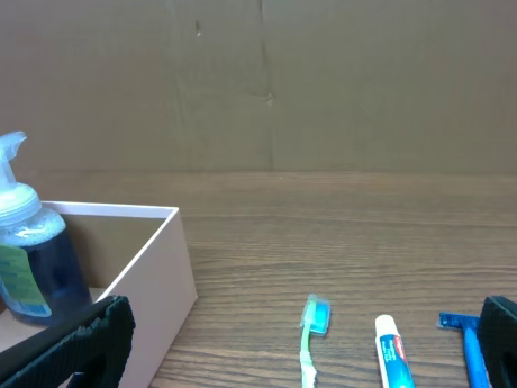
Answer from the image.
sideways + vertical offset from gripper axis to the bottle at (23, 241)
Left: 226 millimeters; down: 93 millimeters.
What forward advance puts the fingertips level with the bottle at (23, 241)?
174 millimeters.
